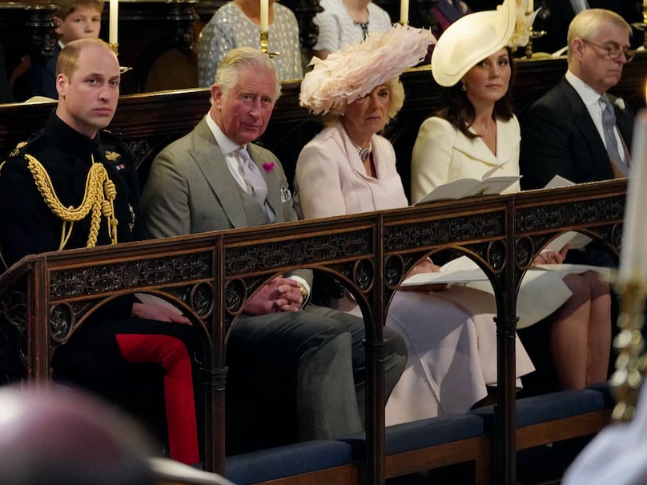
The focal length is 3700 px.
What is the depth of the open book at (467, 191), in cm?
1107.0
